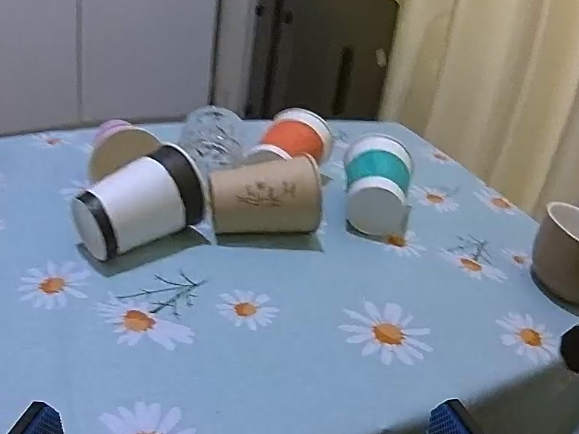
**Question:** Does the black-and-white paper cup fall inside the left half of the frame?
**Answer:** yes

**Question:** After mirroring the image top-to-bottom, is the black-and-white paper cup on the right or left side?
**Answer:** left

